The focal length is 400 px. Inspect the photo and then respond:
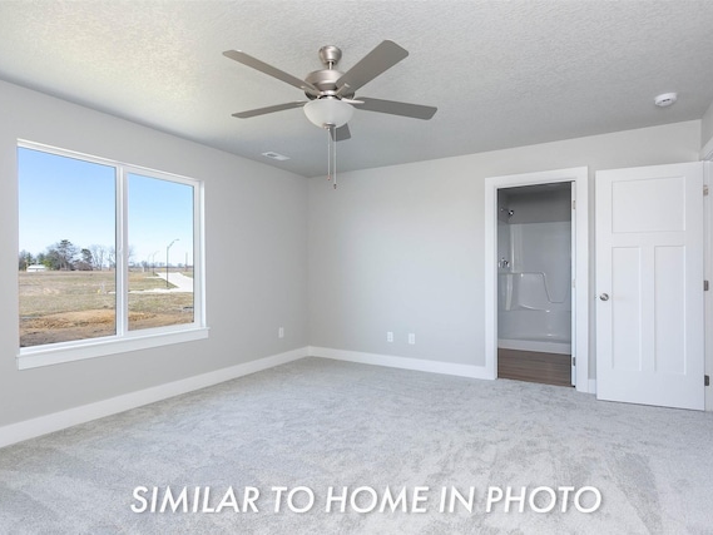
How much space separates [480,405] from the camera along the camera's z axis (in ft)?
11.0

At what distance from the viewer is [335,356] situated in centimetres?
527

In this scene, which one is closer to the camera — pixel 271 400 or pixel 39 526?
pixel 39 526

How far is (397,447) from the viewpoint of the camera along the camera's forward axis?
8.42 feet

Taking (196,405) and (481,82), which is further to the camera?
(196,405)

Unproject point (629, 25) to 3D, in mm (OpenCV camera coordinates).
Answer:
(1414, -1251, 2019)

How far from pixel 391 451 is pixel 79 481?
5.81 feet

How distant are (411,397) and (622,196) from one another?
259 cm

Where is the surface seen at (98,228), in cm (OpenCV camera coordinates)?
(-214, -32, 334)

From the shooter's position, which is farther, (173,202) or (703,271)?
(173,202)

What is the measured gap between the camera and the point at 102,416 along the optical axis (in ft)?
10.4

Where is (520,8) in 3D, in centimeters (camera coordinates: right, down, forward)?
(79, -125, 189)

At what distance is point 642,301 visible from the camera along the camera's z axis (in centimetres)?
337

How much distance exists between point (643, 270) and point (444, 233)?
6.28 feet

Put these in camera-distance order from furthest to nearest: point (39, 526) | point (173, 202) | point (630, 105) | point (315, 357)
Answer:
1. point (315, 357)
2. point (173, 202)
3. point (630, 105)
4. point (39, 526)

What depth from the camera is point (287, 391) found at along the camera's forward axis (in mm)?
3804

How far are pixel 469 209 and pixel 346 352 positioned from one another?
7.79 ft

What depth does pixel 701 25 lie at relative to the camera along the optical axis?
79.2 inches

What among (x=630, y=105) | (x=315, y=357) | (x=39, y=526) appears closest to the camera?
(x=39, y=526)

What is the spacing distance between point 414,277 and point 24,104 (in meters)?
3.78

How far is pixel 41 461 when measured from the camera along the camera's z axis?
2.44m

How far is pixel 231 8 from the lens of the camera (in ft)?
6.28

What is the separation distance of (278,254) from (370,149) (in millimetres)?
1778
